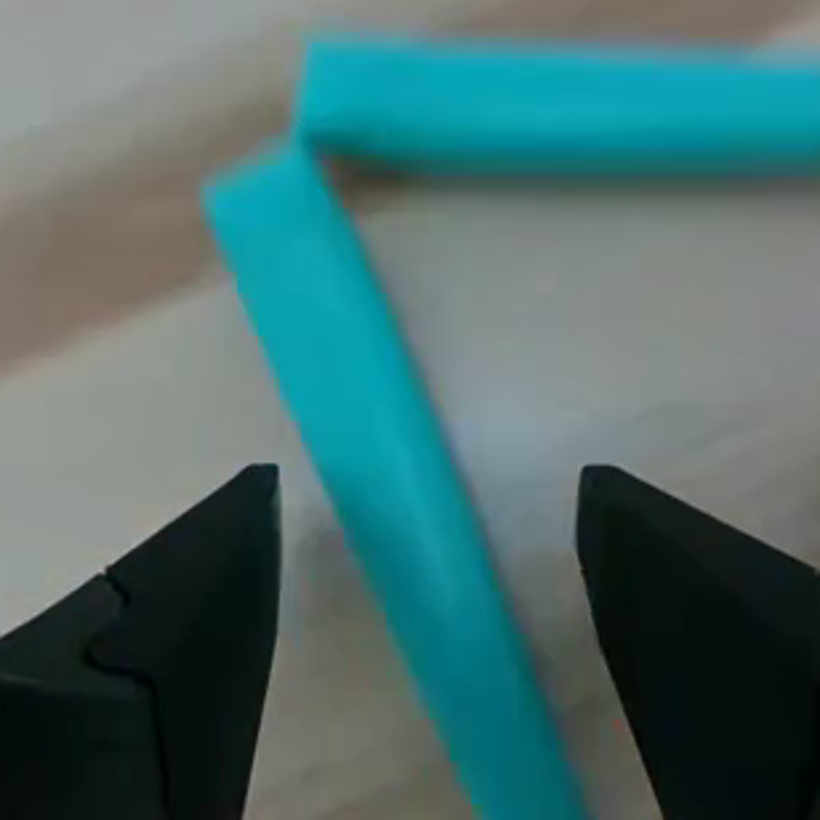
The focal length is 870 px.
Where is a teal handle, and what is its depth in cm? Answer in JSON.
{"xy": [286, 238], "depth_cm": 12.8}
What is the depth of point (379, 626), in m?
0.118
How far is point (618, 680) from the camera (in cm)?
9.4
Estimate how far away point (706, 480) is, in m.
0.115
